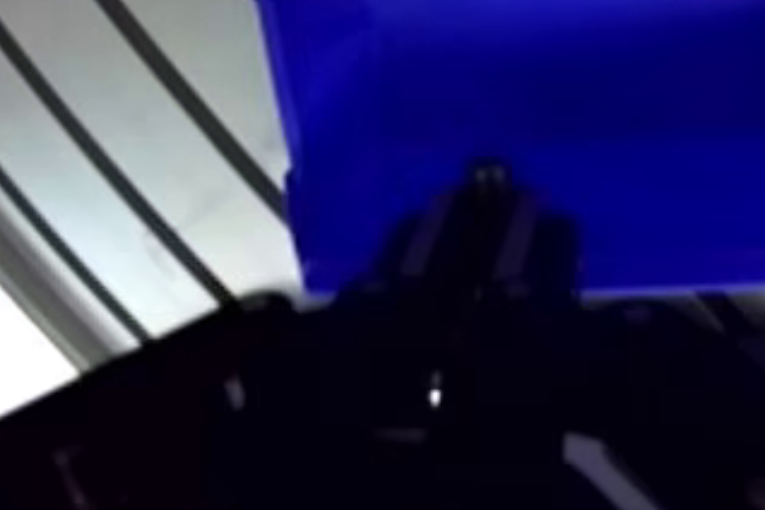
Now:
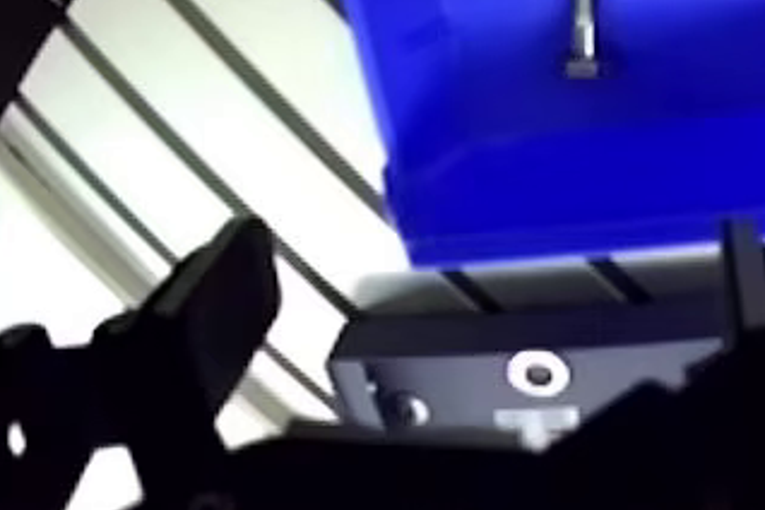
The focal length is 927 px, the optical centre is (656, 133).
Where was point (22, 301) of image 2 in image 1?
out of view
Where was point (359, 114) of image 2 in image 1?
[266, 106]
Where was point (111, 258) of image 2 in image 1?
[7, 250]
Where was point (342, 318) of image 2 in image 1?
hidden
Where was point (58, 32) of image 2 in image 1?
out of view
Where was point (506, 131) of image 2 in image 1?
[432, 139]
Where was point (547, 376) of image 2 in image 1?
hidden
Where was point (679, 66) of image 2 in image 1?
[630, 77]
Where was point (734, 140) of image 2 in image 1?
[688, 166]
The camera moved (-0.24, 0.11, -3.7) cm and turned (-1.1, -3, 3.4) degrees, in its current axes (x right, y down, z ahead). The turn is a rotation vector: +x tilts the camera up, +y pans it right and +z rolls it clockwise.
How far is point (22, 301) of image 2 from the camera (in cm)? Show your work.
In image 1: out of view, so can't triangulate
Estimated depth ≈ 35.8 cm
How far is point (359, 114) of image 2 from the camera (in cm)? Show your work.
In image 1: (266, 106)
Lens distortion: too large to triangulate
Estimated depth ≈ 32.8 cm
